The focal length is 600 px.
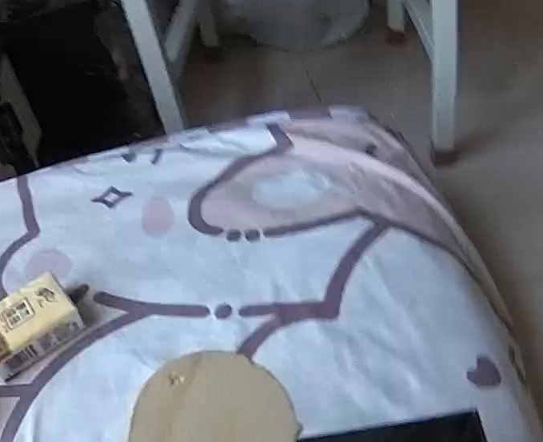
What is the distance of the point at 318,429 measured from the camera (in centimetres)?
33.5

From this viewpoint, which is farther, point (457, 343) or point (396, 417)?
point (457, 343)

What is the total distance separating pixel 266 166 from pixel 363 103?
1.418 ft

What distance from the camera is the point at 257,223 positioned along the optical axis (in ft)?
1.57

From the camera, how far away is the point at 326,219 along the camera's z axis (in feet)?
1.54

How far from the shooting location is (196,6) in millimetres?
903

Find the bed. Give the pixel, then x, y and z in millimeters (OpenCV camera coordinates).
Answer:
(353, 279), at (58, 41, 420)

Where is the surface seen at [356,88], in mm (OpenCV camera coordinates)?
(139, -217, 950)

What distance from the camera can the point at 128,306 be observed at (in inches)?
16.91

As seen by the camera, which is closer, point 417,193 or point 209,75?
point 417,193

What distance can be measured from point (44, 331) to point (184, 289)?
0.11 meters

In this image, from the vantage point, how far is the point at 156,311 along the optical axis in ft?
1.38

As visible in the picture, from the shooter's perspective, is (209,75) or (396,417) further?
(209,75)

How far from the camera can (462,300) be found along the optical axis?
405 mm

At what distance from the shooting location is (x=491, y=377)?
356 millimetres

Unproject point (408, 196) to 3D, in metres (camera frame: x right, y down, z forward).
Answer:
(0.114, -0.023, 0.492)

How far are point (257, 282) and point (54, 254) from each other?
0.18m

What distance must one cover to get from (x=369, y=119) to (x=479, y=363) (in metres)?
0.29
